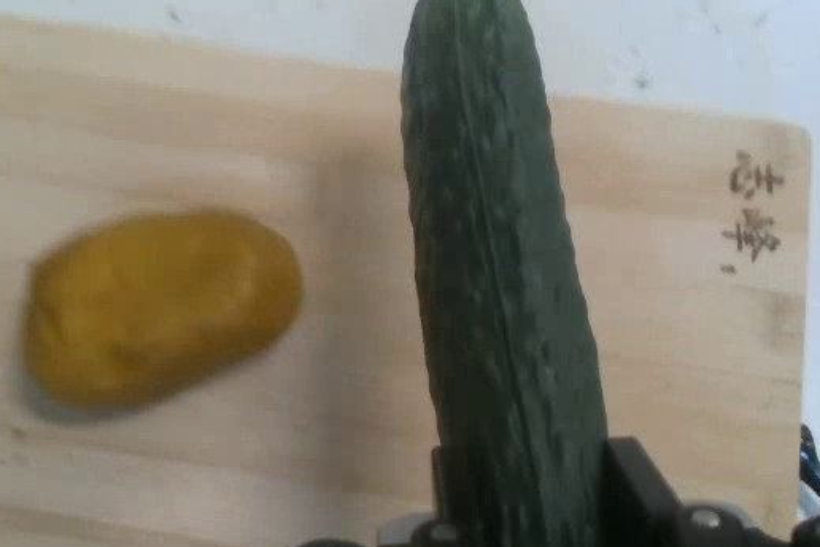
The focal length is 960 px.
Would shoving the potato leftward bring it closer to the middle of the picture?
no
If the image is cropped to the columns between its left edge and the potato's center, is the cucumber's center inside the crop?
no
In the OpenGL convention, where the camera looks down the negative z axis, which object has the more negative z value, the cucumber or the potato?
the potato
